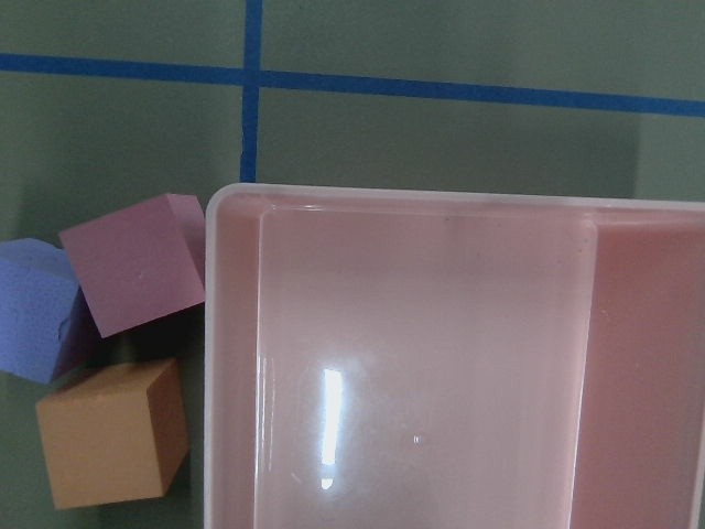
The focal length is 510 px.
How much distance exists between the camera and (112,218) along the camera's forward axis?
0.845ft

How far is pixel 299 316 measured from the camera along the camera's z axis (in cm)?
32.7

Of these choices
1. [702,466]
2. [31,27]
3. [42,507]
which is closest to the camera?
[702,466]

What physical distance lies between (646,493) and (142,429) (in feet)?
0.933

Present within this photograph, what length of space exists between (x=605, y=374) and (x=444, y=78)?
0.699 feet

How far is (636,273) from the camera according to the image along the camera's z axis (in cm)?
29.9

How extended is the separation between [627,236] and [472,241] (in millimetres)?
91

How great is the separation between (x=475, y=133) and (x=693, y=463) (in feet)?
0.714

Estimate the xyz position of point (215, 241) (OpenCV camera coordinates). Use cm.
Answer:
(-6.0, -0.9, 22.3)

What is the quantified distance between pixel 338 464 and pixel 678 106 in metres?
0.324

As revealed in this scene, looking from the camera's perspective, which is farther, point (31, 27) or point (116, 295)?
point (31, 27)

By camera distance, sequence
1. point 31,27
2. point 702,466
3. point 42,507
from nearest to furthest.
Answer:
point 702,466
point 31,27
point 42,507

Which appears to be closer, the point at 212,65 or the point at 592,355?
the point at 212,65

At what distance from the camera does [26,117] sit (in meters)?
0.306

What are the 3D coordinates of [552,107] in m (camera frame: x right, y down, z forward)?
(0.127, -0.099, 0.324)

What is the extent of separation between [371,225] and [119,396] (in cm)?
17.5

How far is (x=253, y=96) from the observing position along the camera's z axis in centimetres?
31.2

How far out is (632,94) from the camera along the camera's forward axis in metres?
0.326

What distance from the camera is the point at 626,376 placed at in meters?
0.306

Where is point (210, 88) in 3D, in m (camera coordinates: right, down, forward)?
(-0.087, -0.106, 0.310)

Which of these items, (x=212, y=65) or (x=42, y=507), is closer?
(x=212, y=65)

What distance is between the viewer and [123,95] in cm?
30.8

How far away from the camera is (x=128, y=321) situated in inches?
10.46
